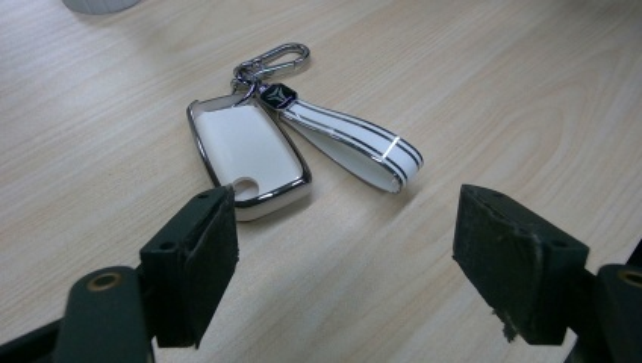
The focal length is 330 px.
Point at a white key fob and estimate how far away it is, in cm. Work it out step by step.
Pixel: (253, 159)
Edge pixels: (208, 169), (283, 131)
Size in pixels = √((283 − 208)² + (169 − 131)²) = 84 px
Real size ≈ 3.7 cm
Depth = focal length × real size ÷ size in pixels = 330 × 3.7 ÷ 84 = 14.5 cm
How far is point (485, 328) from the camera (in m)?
0.124
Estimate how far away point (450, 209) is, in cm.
15.0
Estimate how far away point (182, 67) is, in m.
0.192
